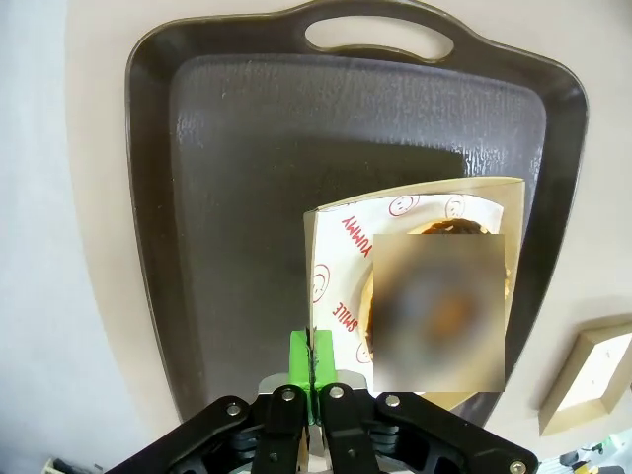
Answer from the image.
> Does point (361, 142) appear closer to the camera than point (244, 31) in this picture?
No.
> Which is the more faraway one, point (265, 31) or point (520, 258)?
point (520, 258)
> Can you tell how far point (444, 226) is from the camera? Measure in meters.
0.160
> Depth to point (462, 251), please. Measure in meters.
0.155
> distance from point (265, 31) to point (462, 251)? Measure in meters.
0.153
